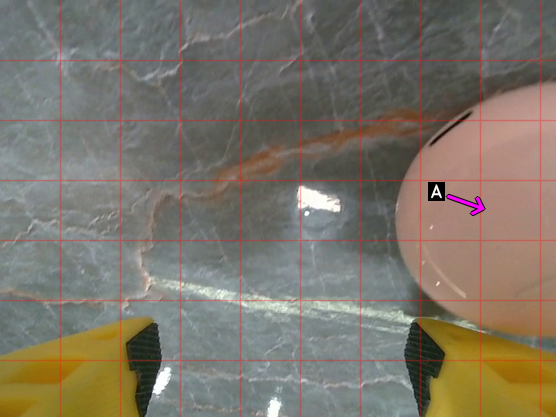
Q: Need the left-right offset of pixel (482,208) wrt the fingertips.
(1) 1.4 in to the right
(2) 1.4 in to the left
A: 1
